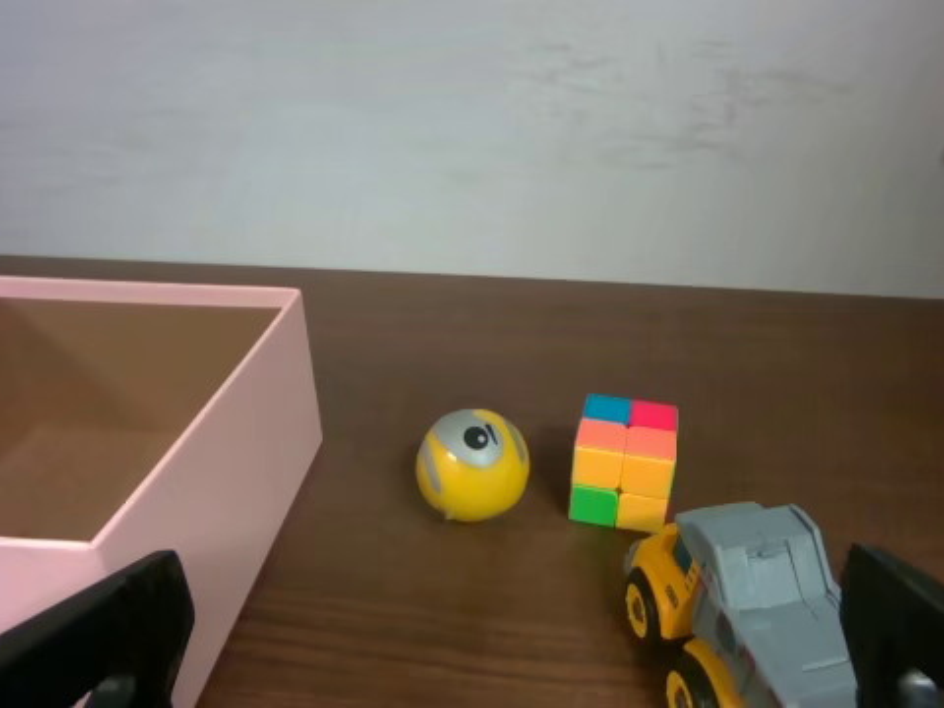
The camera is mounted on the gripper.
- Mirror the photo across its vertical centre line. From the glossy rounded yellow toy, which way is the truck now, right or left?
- left
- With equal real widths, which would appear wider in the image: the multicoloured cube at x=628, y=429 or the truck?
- the truck
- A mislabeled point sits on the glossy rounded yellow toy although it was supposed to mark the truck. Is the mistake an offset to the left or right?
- left
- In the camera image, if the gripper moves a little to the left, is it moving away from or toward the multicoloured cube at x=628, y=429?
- away from
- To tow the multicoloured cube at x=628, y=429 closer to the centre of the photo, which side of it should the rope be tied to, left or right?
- left
